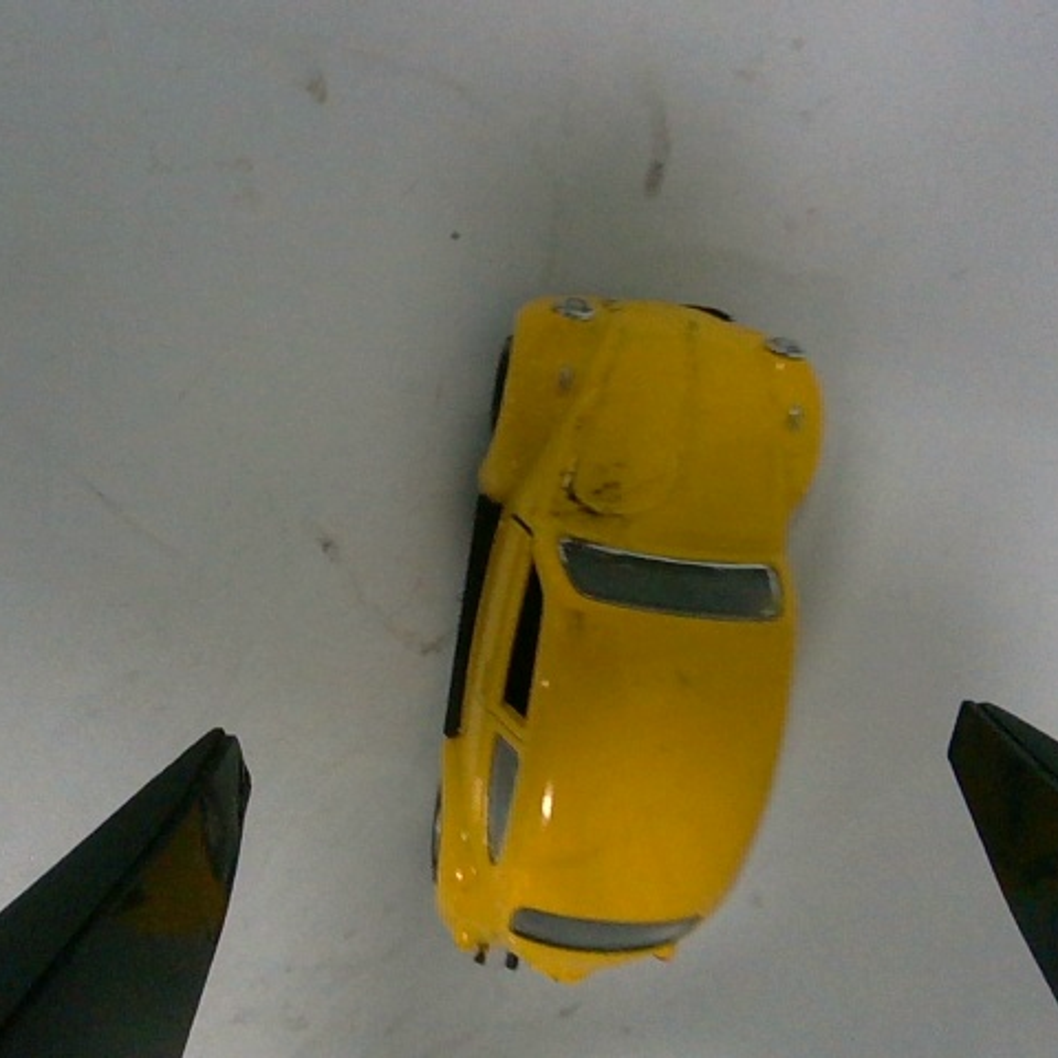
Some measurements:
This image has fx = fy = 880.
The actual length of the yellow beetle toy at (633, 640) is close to 9.2 cm.
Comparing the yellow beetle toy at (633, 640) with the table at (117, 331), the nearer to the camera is the yellow beetle toy.
